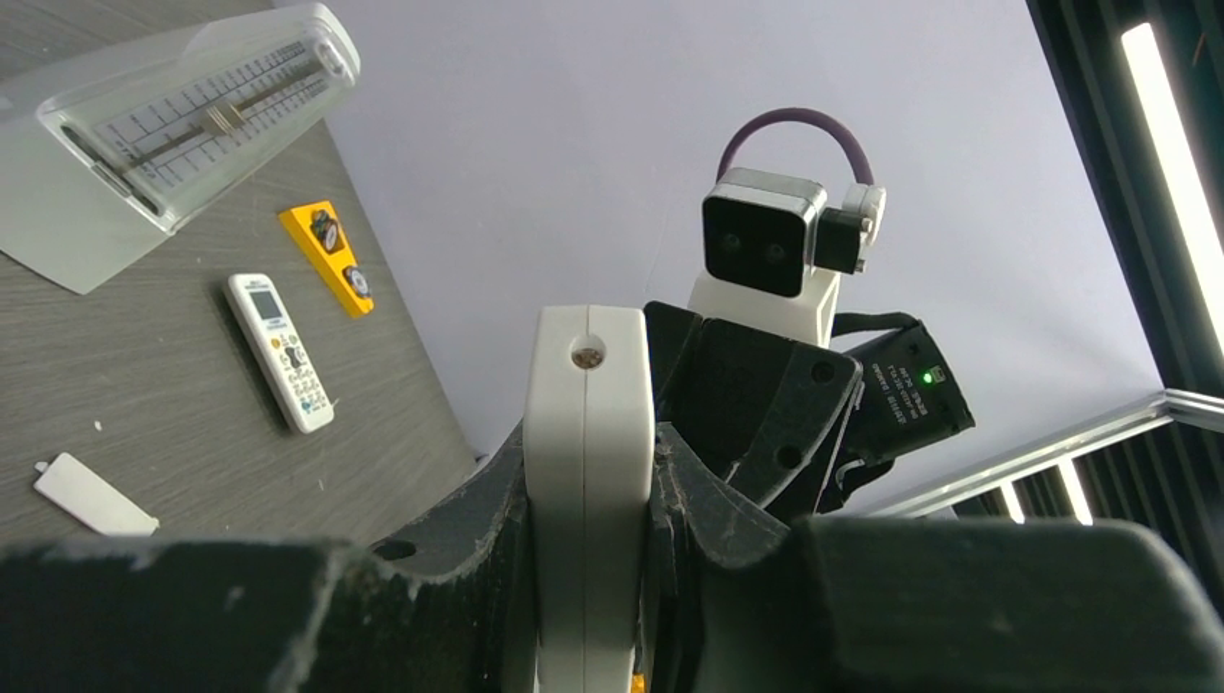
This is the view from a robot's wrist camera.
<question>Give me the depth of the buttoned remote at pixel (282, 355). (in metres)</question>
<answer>0.476</answer>
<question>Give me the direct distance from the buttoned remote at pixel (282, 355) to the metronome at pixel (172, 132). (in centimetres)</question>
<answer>19.6</answer>
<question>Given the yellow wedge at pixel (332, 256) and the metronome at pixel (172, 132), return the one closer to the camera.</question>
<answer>metronome</answer>
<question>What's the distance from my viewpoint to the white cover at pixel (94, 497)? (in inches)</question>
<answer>12.2</answer>
